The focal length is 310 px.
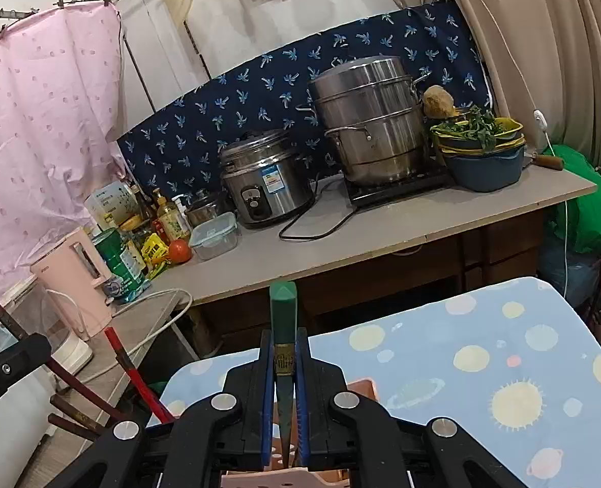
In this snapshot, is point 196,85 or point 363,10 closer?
point 363,10

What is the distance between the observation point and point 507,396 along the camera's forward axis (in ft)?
0.861

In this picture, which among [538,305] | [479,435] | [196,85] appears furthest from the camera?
[196,85]

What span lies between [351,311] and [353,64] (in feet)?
2.084

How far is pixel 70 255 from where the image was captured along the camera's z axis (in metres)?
0.617

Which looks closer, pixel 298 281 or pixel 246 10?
pixel 298 281

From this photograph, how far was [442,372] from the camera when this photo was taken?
336mm

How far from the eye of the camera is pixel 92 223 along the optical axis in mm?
977

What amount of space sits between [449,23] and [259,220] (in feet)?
3.186

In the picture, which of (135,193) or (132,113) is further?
(132,113)

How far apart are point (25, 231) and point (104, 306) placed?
1.127ft

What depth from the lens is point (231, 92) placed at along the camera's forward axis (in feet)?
3.370

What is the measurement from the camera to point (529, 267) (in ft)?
2.404

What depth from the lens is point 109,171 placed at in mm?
1085

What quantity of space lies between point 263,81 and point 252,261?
2.174ft

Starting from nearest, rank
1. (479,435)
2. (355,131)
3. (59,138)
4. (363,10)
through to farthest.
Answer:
(479,435)
(355,131)
(59,138)
(363,10)

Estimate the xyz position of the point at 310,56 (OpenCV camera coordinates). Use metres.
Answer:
(0.041, -0.649, 0.954)

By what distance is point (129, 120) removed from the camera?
1.176 metres

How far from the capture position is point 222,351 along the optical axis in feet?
2.981

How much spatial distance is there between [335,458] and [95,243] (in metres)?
0.884

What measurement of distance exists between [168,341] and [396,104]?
0.815 metres

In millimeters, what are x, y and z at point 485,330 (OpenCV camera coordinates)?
(252, 113, 362)

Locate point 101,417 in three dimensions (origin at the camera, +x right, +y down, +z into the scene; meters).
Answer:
(-0.314, 0.272, 0.371)
